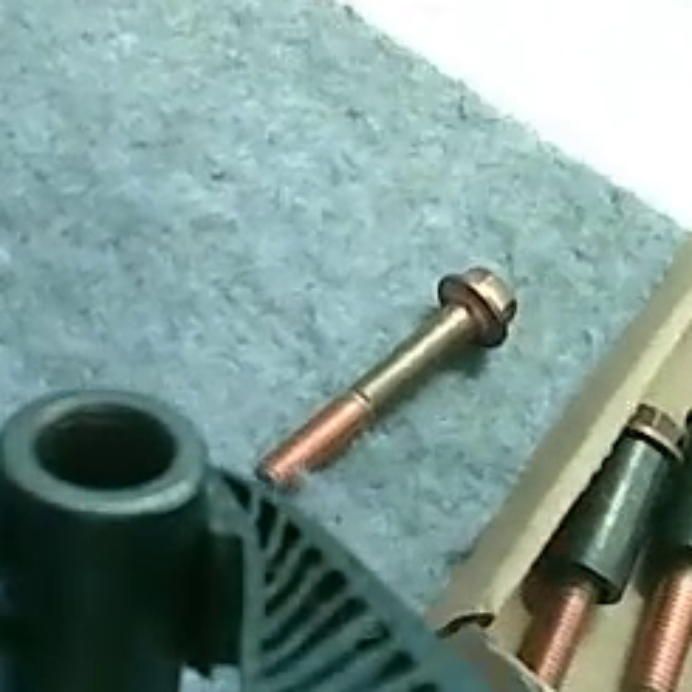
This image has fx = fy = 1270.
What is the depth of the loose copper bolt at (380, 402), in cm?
30.3
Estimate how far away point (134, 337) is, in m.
0.299
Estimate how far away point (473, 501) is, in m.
0.290
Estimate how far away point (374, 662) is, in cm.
9.5
